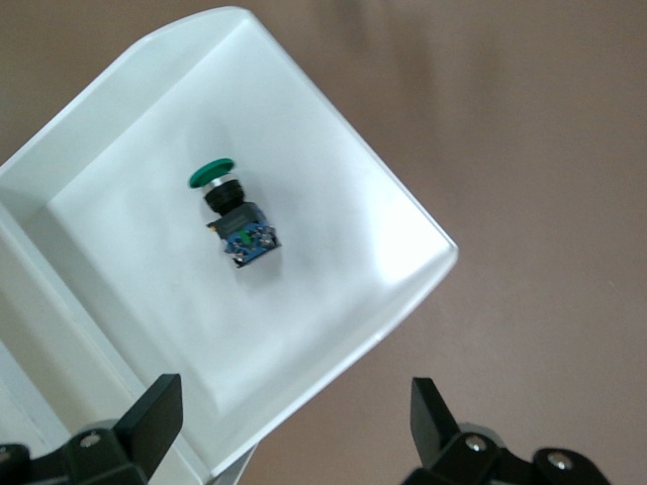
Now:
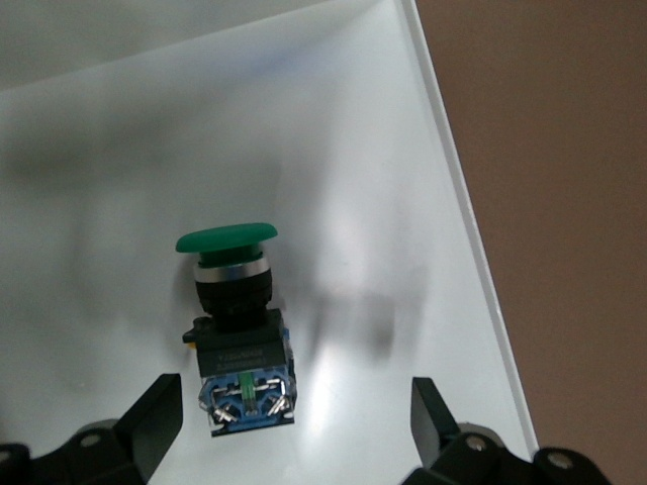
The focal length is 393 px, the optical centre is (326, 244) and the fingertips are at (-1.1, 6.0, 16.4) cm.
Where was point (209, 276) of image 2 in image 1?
[206, 190]
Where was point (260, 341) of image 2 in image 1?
[240, 211]
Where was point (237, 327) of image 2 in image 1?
[229, 211]
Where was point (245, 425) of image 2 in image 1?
[250, 257]
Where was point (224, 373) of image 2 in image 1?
[231, 233]
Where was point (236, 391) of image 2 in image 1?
[241, 242]
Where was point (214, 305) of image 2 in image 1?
[215, 203]
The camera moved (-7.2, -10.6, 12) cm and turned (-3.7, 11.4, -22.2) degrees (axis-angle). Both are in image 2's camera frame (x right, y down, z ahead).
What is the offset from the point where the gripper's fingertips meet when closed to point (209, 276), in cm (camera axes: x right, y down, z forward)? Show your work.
Same point in image 1: (206, 190)
Lens distortion: small
Corrected for the turn = (206, 190) rotated by (3.7, -11.4, 22.2) degrees = (152, 98)
Shift in y = 98 - 276 = -178 px
Pixels from centre = 98 - 244 = -146 px
Depth = (focal length * move down - pixels from centre * move ahead) / shift = (393 * (-10.6) - (-146) * 12) / (-178) = (-4165.8 - (-1752)) / (-178) = -2413.8 / (-178) = 13.6 cm
Right of the camera = (x - centre x) * depth / focal length = (209 - 326) * 13.6 / 393 = -4.0 cm
Down from the camera = (y - centre y) * depth / focal length = (276 - 244) * 13.6 / 393 = 1.1 cm
From the fingertips = (right, down, depth) - fingertips = (-4.0, 1.1, 13.6) - (-1.1, 6.0, 16.4) = (-2.9, -4.9, -2.8) cm
Is that point where the fingertips would close? no
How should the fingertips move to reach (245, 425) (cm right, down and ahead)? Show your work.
Same point in image 1: (250, 257)
Lens distortion: small
Corrected for the turn = (250, 257) rotated by (3.7, -11.4, 22.2) degrees = (172, 185)
Shift in y = 185 - 425 = -240 px
Pixels from centre = 185 - 244 = -59 px
Depth = (focal length * move down - pixels from centre * move ahead) / shift = (393 * (-10.6) - (-59) * 12) / (-240) = (-4165.8 - (-708)) / (-240) = -3457.8 / (-240) = 14.4 cm
Right of the camera = (x - centre x) * depth / focal length = (245 - 326) * 14.4 / 393 = -3.0 cm
Down from the camera = (y - centre y) * depth / focal length = (425 - 244) * 14.4 / 393 = 6.6 cm
From the fingertips = (right, down, depth) - fingertips = (-3.0, 6.6, 14.4) - (-1.1, 6.0, 16.4) = (-1.9, 0.6, -2.0) cm
Is that point where the fingertips would close? yes
